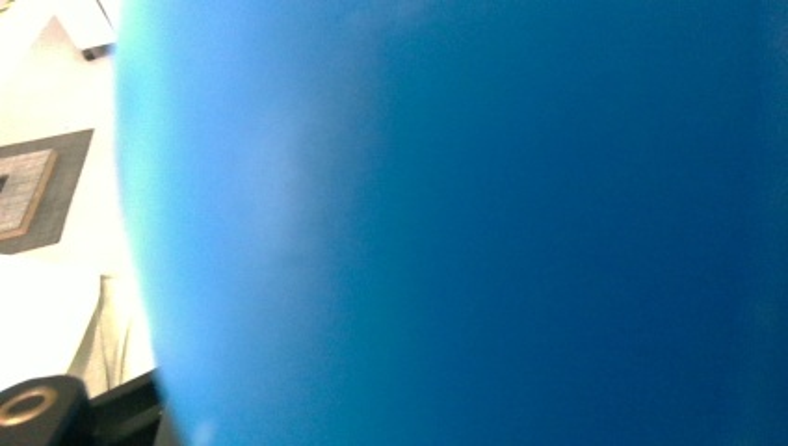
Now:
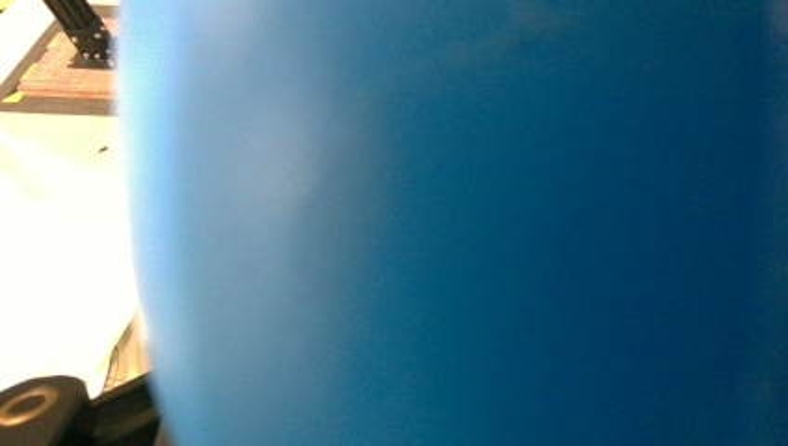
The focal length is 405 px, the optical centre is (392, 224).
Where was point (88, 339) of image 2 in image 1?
[22, 365]
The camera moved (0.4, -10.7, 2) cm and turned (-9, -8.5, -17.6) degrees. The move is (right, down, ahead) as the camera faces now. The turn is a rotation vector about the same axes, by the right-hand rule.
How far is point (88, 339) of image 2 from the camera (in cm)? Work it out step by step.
Same point in image 1: (22, 365)
Lens distortion: small
With the camera's turn undone = (22, 365) rotated by (9, 8.5, 17.6) degrees = (113, 193)
Shift in y = 193 - 339 = -146 px
Pixels from centre = 193 - 224 = -31 px
Depth = (focal length · move down - pixels from centre · move ahead) / shift = (405 · (-10.7) - (-31) · 2) / (-146) = (-4333.5 - (-62)) / (-146) = -4271.5 / (-146) = 29.3 cm
